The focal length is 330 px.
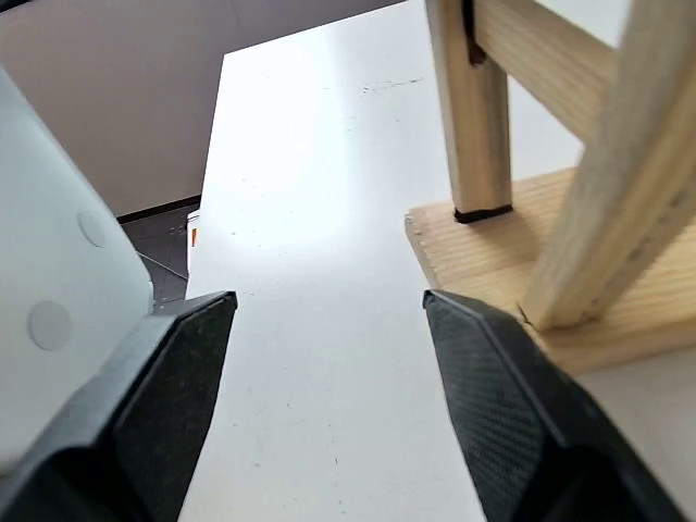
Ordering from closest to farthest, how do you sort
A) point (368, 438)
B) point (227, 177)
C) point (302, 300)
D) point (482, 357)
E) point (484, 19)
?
1. point (482, 357)
2. point (484, 19)
3. point (368, 438)
4. point (302, 300)
5. point (227, 177)

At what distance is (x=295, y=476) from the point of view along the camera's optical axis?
17.4cm

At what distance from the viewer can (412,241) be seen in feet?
0.77

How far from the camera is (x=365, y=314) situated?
228 mm

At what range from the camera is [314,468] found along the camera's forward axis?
0.17 m

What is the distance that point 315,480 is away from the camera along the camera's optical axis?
0.17 meters

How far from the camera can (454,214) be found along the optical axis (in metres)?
0.23

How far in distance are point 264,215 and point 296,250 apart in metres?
0.07

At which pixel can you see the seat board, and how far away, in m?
[479, 256], 0.202 m

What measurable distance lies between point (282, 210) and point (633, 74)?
285 mm

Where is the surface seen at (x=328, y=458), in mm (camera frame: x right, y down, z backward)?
(-7, 95, -176)

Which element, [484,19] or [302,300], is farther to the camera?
[302,300]

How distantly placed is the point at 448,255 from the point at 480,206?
0.04 m

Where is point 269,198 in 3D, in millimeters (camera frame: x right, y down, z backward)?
(-77, -86, -347)

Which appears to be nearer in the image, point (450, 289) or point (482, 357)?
point (482, 357)

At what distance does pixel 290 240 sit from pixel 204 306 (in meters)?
0.22

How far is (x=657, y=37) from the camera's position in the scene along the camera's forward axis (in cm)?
6.7

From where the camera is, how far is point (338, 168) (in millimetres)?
354
